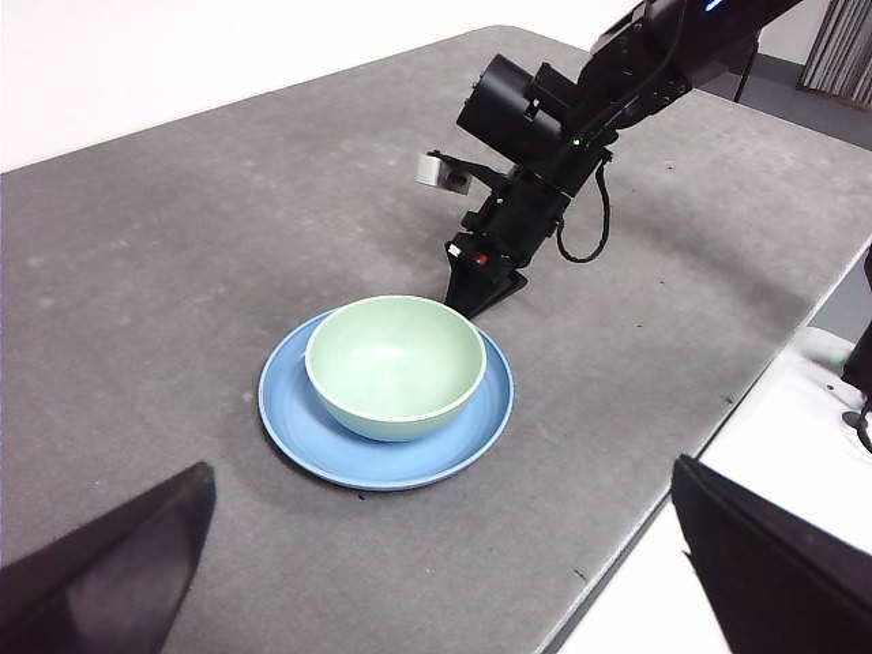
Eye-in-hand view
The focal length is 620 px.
Relative to the end effector, the green bowl at pixel <395, 361> falls on the left.
To reach the blue plate at pixel <337, 455>, the hand has to go left.
Moving straight along its axis, the tool tip reaches the level of the blue plate at pixel <337, 455> after 29.3 centimeters.
